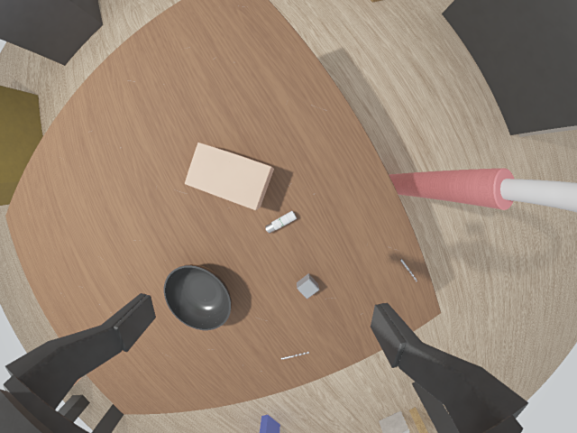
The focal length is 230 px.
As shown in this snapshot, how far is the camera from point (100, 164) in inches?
14.43

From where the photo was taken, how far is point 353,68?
0.920m

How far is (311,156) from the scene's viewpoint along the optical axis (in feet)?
1.183

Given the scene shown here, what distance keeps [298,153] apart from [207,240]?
21.1 cm

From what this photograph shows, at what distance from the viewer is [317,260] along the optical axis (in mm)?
384

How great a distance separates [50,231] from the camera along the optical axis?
0.392 meters

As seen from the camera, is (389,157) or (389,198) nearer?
(389,198)

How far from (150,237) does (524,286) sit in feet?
7.355

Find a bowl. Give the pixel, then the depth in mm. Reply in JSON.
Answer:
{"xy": [197, 297], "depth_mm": 395}

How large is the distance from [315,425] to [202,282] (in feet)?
5.630

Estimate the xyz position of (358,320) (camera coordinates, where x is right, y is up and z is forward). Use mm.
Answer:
(133, -199, 400)

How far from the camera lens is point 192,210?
37.6 centimetres

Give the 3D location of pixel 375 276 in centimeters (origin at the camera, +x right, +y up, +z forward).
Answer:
(15.6, -10.7, 38.7)

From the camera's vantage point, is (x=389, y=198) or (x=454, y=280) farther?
(x=454, y=280)

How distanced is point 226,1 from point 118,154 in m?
0.381

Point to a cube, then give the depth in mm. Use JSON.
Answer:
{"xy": [307, 286], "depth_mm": 363}

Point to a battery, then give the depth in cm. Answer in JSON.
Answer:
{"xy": [280, 222], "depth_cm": 36.2}

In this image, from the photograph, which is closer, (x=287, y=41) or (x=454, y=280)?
(x=287, y=41)

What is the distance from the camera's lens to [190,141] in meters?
0.359

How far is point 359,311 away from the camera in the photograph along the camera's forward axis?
39.7 cm

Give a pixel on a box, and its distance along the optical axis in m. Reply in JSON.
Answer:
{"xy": [229, 176], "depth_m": 0.320}
